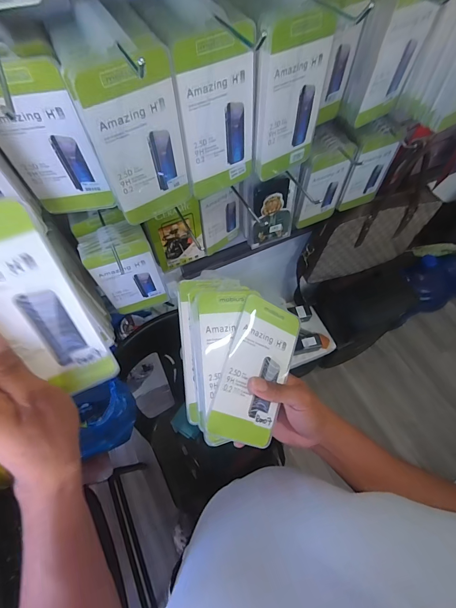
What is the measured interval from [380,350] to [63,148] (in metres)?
1.540

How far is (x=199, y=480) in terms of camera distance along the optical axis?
0.911 meters

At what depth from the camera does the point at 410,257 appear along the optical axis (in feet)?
4.146

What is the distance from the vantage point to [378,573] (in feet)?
0.615

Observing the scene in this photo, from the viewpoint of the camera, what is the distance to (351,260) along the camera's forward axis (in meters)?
0.891

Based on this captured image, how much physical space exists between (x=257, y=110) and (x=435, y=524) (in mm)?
414

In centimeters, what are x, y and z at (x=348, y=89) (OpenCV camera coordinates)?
(17.4, -30.8, 44.8)

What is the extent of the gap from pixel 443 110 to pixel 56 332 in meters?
0.557

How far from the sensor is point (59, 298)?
0.239m

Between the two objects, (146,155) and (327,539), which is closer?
(327,539)

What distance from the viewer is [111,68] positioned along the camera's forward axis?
253 millimetres

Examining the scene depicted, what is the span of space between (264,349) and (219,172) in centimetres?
22.8

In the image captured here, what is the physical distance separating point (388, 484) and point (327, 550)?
19.9cm

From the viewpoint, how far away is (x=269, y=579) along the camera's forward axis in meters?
0.212

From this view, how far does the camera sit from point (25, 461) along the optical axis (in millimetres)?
235

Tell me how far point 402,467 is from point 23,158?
560 millimetres

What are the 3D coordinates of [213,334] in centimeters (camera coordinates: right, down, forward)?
(-1.6, 3.4, 34.9)

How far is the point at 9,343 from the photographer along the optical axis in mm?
239

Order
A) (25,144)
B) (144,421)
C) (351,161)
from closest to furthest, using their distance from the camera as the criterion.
(25,144) → (351,161) → (144,421)

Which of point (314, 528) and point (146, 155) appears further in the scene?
point (146, 155)

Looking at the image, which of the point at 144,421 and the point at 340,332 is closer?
the point at 144,421

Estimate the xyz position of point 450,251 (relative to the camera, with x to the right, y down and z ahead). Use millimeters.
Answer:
(893, -212, 1250)

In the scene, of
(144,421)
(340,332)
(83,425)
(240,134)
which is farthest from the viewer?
(340,332)
